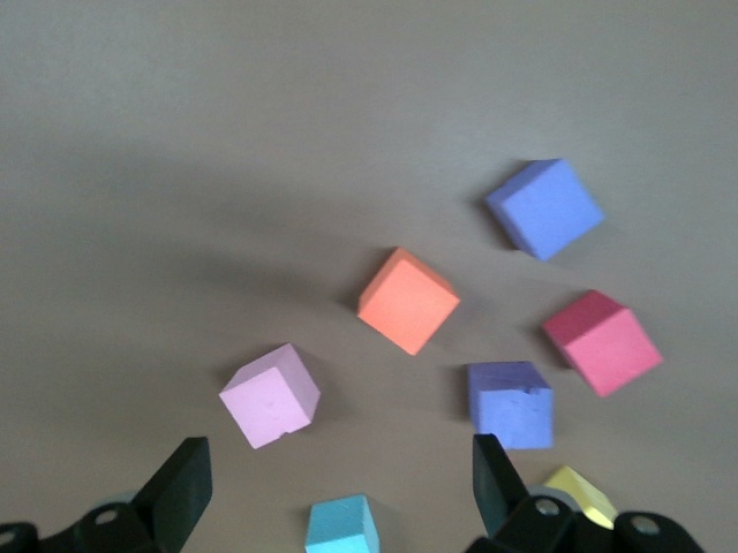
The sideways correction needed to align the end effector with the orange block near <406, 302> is 4.1 centimetres right.
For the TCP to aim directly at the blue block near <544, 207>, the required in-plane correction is 14.9 centimetres right and 9.3 centimetres up.
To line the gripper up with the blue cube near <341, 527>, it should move 1.6 centimetres left and 21.8 centimetres down.
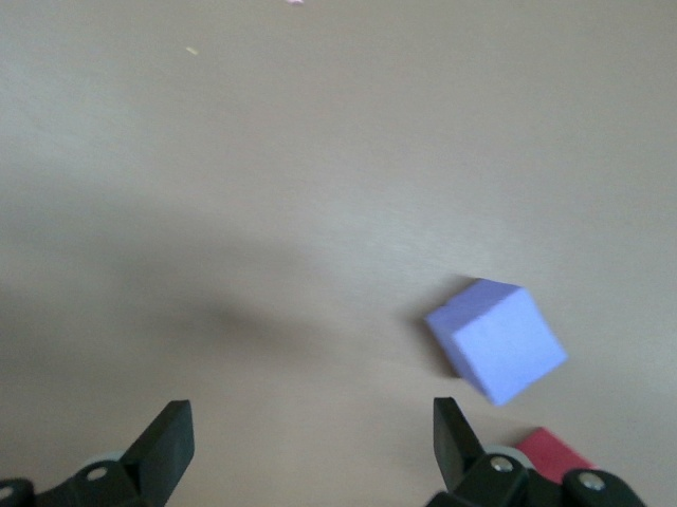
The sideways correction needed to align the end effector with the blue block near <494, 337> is 11.5 centimetres right.
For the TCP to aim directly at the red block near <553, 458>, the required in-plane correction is 17.1 centimetres right and 10.8 centimetres down.
